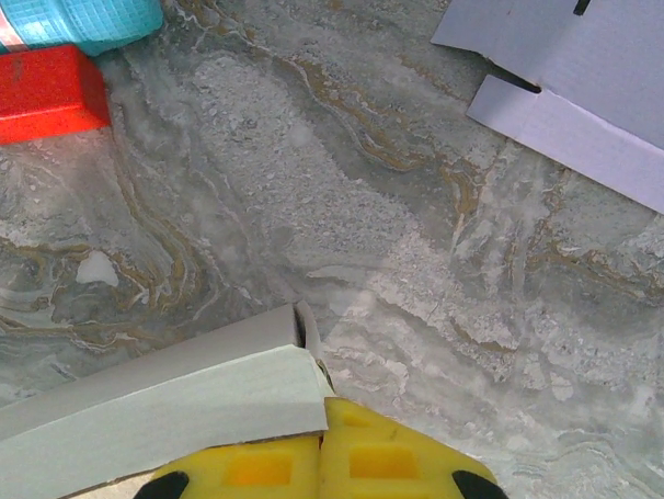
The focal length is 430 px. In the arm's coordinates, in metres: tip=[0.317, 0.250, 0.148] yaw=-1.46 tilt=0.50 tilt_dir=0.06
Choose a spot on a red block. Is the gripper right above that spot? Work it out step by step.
Red block: pixel (29, 93)
Spot straight below the gripper: (312, 346)
Error right in the picture ≈ -0.126 m
Error up in the picture ≈ 0.122 m
Picture right, in the arm's axes = (cos(yaw), sin(yaw)) = (cos(-1.46), sin(-1.46)) = (0.111, -0.994)
Picture up, in the arm's axes = (-sin(yaw), cos(yaw)) = (0.994, 0.111)
Move = error right * picture right + error up * picture up = -0.126 * (0.111, -0.994) + 0.122 * (0.994, 0.111) = (0.107, 0.139) m
Goal = tip + move = (0.317, 0.250) + (0.107, 0.139) = (0.424, 0.389) m
Length of the move = sqrt(0.107^2 + 0.139^2) = 0.175 m
Lined up (within 0.02 m)? 0.175 >= 0.02, so no
